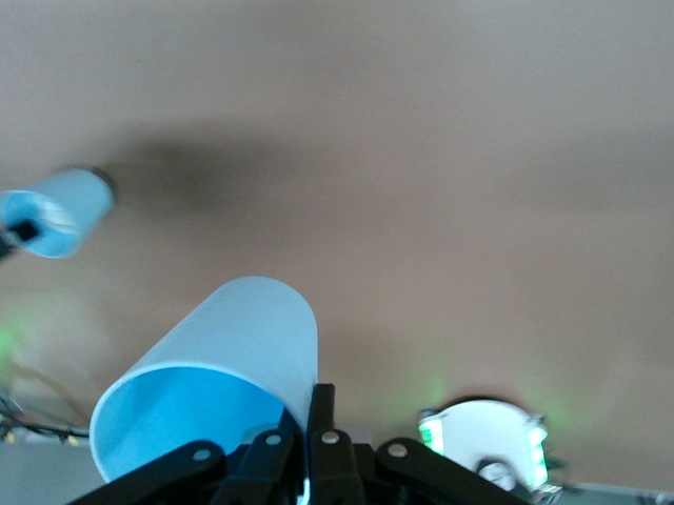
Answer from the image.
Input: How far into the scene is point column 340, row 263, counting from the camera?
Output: approximately 0.512 metres
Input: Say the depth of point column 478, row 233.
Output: approximately 0.458 metres
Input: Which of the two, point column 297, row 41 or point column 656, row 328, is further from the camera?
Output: point column 656, row 328
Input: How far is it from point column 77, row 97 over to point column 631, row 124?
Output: approximately 0.550 metres
